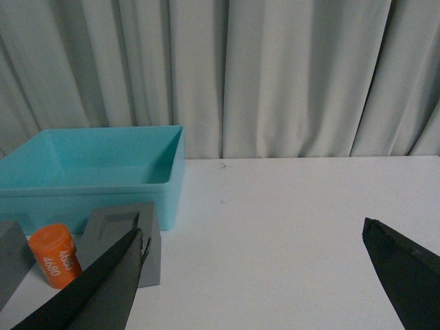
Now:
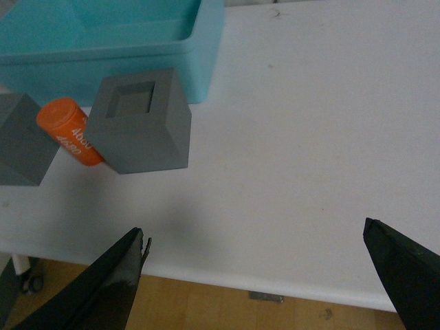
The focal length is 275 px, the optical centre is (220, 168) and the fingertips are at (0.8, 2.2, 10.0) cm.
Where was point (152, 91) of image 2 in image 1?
[135, 219]
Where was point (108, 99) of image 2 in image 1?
[99, 225]
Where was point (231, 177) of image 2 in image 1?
[198, 290]
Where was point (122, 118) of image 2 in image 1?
[107, 241]
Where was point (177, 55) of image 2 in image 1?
[157, 193]
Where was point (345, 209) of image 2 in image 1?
[292, 309]
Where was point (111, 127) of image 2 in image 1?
[99, 248]
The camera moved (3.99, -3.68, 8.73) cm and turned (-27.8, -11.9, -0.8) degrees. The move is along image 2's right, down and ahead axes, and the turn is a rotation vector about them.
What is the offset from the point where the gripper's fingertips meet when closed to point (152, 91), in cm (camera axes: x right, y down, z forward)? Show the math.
In image 1: (135, 219)
Lens distortion: small
With the camera's turn undone = (135, 219) rotated by (27.8, 11.9, 0.8) degrees = (194, 82)
Parallax in x = 194 - 152 = 42 px
Pixels from centre = 194 - 220 = -26 px
Depth = (focal length · move right - pixels from centre · move ahead) / parallax = (275 · 3.99 - (-26) · 8.73) / 42 = (1097.25 - (-226.98)) / 42 = 1324.23 / 42 = 31.5 cm
Right of the camera = (x - centre x) · depth / focal length = (152 - 220) · 31.5 / 275 = -7.8 cm
Down from the camera = (y - centre y) · depth / focal length = (91 - 168) · 31.5 / 275 = -8.8 cm
From the fingertips = (right, down, depth) - fingertips = (-7.8, -8.8, 31.5) - (0.8, 2.2, 10.0) = (-8.6, -11.0, 21.5) cm
Is that point where the fingertips would close? no
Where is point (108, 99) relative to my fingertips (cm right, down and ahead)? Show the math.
In image 1: (99, 225)
Lens distortion: small
With the camera's turn undone = (99, 225) rotated by (27.8, 11.9, 0.8) degrees = (162, 88)
Parallax in x = 162 - 108 = 54 px
Pixels from centre = 162 - 220 = -58 px
Depth = (focal length · move right - pixels from centre · move ahead) / parallax = (275 · 3.99 - (-58) · 8.73) / 54 = (1097.25 - (-506.34)) / 54 = 1603.59 / 54 = 29.7 cm
Right of the camera ≈ -12.3 cm
Down from the camera ≈ -7.5 cm
From the fingertips = (right, down, depth) - fingertips = (-12.3, -7.5, 29.7) - (0.8, 2.2, 10.0) = (-13.1, -9.7, 19.7) cm
Is that point where the fingertips would close? no
